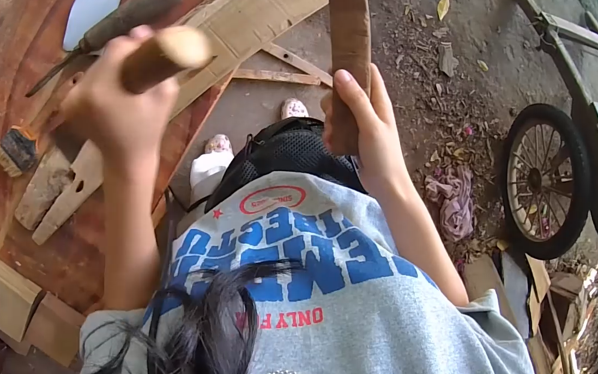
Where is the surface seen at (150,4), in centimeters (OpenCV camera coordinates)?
(-14.2, -20.4, 29.4)

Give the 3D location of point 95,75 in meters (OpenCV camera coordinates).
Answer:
(-0.121, -0.076, 0.173)

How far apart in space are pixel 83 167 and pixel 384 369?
367 mm

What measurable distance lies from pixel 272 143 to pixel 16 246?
1.316 feet

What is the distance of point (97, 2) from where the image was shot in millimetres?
303

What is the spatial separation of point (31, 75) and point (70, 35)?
0.08m

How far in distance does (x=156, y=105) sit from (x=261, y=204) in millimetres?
169

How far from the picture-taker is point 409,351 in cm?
17.9

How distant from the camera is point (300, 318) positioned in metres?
0.22

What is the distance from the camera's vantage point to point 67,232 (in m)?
0.37

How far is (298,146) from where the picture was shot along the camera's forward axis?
15.28 inches

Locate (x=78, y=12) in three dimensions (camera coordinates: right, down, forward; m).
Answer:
(-0.243, -0.227, 0.299)

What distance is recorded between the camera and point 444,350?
0.599 feet

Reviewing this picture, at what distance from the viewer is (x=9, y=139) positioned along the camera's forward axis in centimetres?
30.4

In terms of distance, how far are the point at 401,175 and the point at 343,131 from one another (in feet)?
0.22

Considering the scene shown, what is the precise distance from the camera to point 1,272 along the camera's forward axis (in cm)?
32.7

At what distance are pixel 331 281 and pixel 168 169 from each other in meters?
0.24

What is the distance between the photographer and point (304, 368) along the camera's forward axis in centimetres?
18.9
